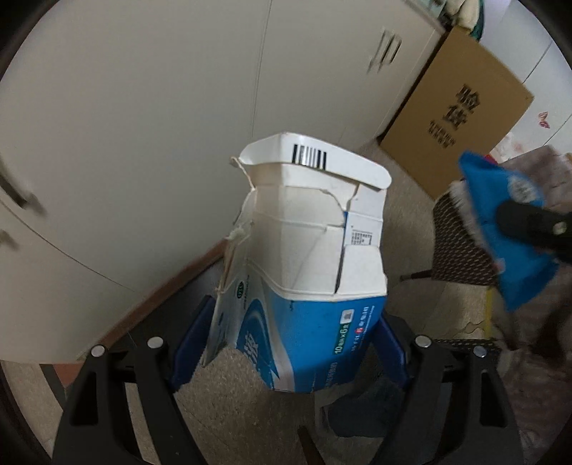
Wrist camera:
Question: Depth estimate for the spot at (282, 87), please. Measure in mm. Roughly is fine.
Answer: About 316mm

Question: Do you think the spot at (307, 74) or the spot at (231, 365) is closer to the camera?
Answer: The spot at (307, 74)

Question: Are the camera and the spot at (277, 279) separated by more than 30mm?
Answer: Yes

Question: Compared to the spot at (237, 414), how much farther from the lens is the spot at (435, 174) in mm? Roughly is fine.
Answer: About 406mm

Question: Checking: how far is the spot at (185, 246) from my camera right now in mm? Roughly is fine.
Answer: About 506mm

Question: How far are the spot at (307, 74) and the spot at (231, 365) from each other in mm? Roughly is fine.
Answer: About 744mm

